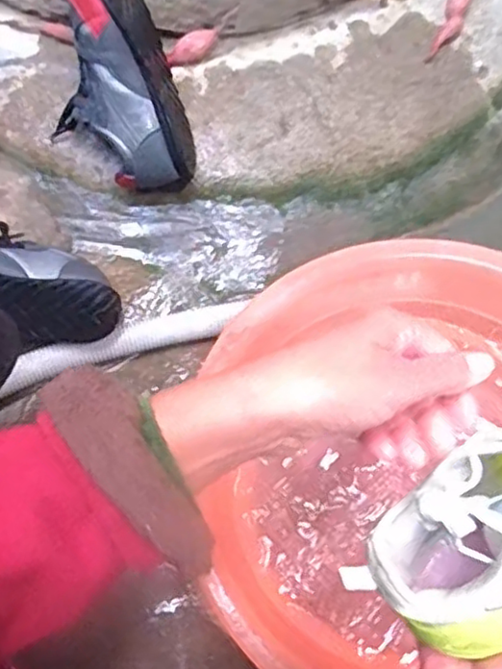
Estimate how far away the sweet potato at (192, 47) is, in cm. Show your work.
Endpoints: (166, 59), (219, 37)
Physical span ~ 6.2 cm
Span in pixels = sqrt((219 - 166)**2 + (59 - 37)**2) = 57 px
Focal length ~ 660 px
Depth = focal length * physical span / span in pixels = 660 * 6.2 / 57 = 71.8 cm
